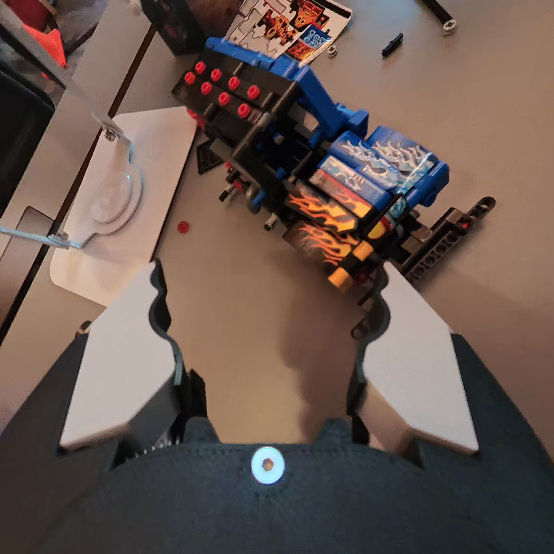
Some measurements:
<question>From where the camera is, is the grey table at pixel <464, 107> the more distant one compared to the surface at <23, 101>? Yes or no?</question>
<answer>no</answer>
<question>What's the depth to the surface at <359, 273>? Give it in mm. Number only.</question>
<answer>145</answer>
<question>I need to know which of the surface at <447, 59> and the surface at <131, 346> is farther from the camera.</question>
<answer>surface at <447, 59></answer>
<question>Is the surface at <427, 128> less than 100 millimetres out from the lens? Yes or no?</question>
<answer>no</answer>
<question>What is the depth value of the surface at <525, 5>? Give it in mm. Number only.</question>
<answer>173</answer>
<question>what is distance of the surface at <429, 359> to the camera
Give it in mm. Number only.</question>
<answer>75</answer>
